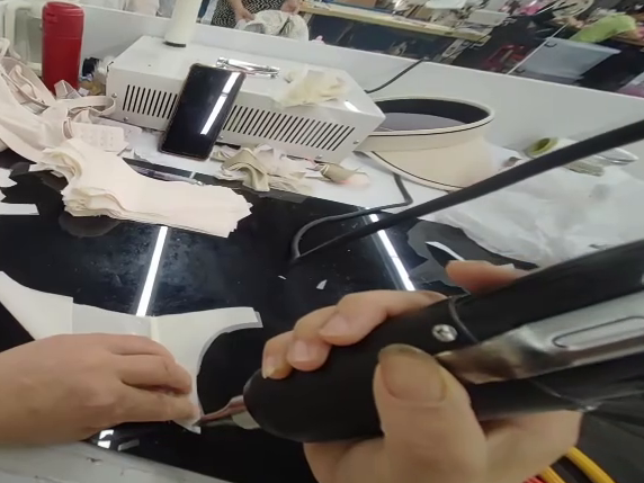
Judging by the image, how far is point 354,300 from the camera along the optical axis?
16.8 cm

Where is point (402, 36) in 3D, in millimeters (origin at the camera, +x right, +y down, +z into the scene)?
(551, -2089, 3418)

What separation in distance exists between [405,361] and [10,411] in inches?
6.87

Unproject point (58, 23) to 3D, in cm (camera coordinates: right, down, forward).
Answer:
(-32.9, -42.9, 39.3)

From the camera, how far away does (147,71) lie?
450 millimetres

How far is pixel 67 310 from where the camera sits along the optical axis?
0.743ft

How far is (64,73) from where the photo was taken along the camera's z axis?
17.64 inches

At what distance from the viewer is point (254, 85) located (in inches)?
22.86

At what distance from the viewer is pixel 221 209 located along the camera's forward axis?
0.423 m

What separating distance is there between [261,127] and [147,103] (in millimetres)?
179

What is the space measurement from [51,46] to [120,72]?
147 millimetres

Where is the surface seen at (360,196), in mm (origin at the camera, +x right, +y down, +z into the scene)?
(49, -87, 626)

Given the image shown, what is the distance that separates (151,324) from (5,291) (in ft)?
0.406

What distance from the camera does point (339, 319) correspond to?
16.0 centimetres

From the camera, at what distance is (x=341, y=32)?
9.922 feet

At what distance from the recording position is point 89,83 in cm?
51.7
